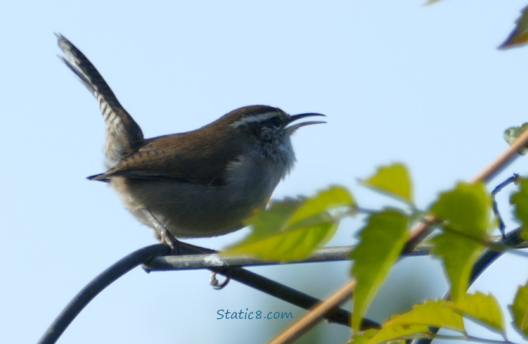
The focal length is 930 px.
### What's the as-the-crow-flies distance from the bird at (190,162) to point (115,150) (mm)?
35 millimetres

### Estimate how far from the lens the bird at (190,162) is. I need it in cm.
33.2 centimetres

